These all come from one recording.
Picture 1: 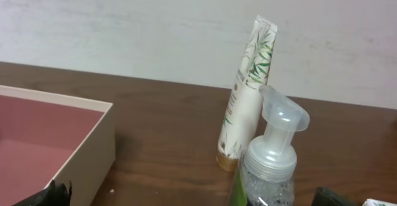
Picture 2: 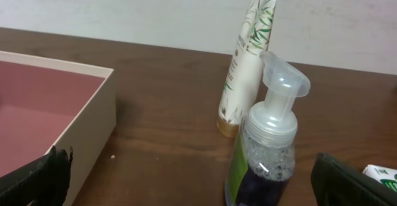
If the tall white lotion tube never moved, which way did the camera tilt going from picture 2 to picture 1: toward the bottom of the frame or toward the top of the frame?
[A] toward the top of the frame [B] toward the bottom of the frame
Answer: [A] toward the top of the frame
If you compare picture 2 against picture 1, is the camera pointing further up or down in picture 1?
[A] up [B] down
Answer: [A] up
